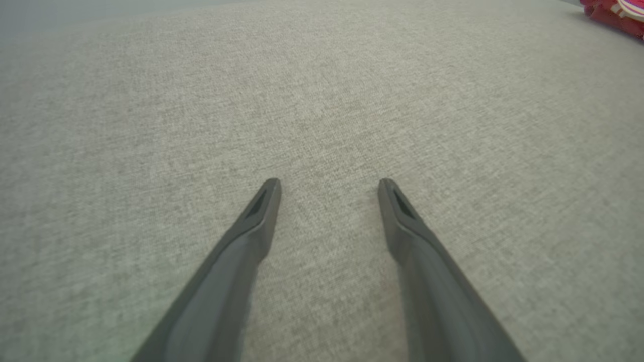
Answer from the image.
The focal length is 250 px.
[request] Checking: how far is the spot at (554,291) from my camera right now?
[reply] 8.0cm
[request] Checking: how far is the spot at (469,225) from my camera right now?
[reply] 9.2cm
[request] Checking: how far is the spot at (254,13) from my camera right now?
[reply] 18.4cm
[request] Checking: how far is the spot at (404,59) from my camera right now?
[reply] 15.5cm
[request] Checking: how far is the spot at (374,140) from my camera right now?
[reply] 11.2cm
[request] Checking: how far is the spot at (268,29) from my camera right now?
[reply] 16.9cm
